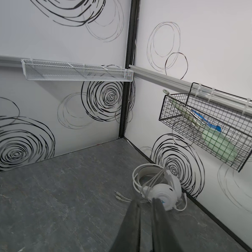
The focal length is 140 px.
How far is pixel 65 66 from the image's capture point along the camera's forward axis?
62.2 centimetres

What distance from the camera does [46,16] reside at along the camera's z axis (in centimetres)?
56.5

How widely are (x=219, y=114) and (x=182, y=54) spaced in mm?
279

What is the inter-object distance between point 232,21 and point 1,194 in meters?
0.93

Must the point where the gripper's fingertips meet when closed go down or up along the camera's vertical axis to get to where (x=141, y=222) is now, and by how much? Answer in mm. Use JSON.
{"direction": "down", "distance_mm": 262}

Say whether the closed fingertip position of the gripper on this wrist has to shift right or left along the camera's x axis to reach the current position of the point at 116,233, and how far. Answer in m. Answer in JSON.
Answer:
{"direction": "left", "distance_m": 0.039}

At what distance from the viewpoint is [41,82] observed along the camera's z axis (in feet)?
2.11

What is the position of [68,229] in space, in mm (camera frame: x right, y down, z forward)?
(-171, 296, 460)

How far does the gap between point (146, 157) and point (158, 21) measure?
0.65 meters

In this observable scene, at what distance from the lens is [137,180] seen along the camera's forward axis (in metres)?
0.64

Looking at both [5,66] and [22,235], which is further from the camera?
[5,66]

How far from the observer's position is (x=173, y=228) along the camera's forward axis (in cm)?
47.0

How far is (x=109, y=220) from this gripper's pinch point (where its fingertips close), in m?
0.47

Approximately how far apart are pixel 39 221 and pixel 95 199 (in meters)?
0.17

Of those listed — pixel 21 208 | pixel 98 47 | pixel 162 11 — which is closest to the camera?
pixel 21 208

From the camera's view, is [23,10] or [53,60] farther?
[53,60]

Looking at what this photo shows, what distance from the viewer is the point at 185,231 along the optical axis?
0.46 metres

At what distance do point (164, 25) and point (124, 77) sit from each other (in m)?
0.29

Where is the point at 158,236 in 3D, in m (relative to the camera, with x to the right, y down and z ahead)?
(0.015, 0.046, 0.061)

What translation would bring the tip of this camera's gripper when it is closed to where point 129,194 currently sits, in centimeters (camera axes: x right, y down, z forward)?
(0.6, 21.1, 48.2)

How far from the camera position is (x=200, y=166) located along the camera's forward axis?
571 mm

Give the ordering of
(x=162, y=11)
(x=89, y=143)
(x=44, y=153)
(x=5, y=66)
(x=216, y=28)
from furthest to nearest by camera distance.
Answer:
(x=89, y=143)
(x=44, y=153)
(x=162, y=11)
(x=5, y=66)
(x=216, y=28)

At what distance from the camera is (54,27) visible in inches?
23.10

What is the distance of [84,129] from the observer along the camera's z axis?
839 mm

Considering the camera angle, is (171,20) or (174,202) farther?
(171,20)

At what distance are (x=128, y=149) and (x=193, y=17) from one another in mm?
655

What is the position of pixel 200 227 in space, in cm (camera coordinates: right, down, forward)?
(26.9, 34.3, 47.4)
